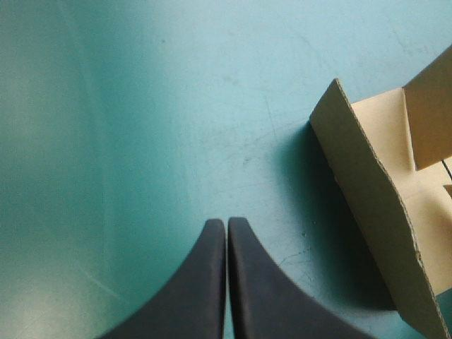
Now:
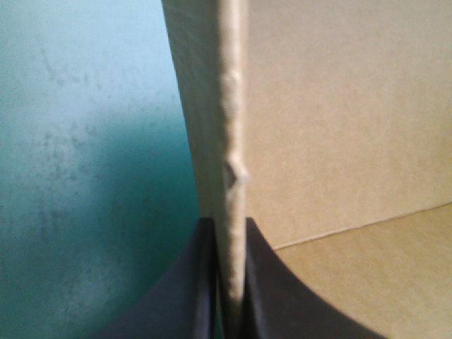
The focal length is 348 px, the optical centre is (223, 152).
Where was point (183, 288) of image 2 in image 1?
on the gripper
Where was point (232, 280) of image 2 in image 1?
moved
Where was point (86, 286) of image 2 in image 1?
out of view
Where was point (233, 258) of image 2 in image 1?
moved
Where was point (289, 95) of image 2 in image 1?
out of view
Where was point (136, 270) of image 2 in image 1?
out of view
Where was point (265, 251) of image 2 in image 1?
on the gripper
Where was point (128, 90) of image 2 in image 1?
out of view
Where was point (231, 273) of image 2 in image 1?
moved
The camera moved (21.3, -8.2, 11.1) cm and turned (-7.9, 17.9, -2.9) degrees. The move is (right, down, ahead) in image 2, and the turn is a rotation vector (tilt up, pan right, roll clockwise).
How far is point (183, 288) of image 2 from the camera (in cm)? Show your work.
In image 1: it moves with the camera, so can't triangulate
Estimated depth ≈ 7.6 cm
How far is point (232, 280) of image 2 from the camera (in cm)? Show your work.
In image 1: it moved, so can't triangulate
Estimated depth ≈ 8.7 cm
